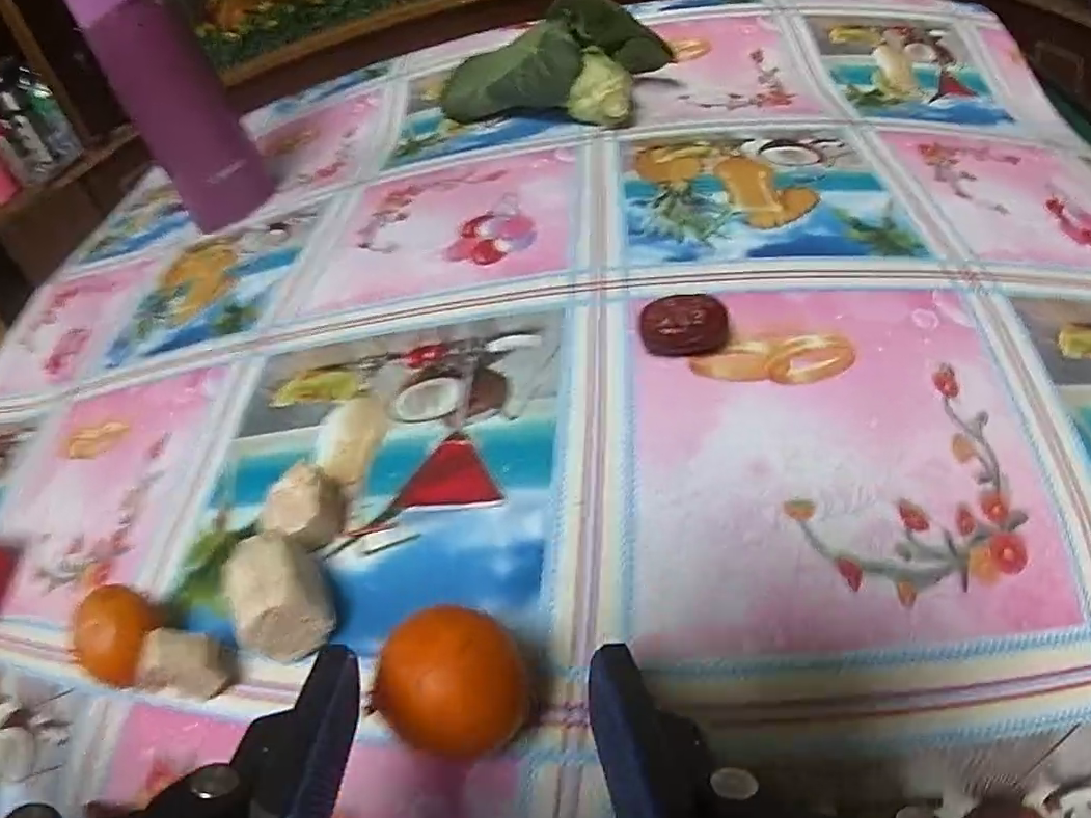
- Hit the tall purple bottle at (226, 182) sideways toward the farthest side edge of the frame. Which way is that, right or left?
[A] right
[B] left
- A
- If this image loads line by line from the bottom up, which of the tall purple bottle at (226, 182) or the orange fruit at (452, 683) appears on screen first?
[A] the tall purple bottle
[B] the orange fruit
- B
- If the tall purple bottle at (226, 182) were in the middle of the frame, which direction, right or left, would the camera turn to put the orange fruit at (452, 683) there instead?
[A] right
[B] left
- A
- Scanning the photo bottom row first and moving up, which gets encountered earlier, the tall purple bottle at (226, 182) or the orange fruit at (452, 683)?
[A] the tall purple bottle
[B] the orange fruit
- B
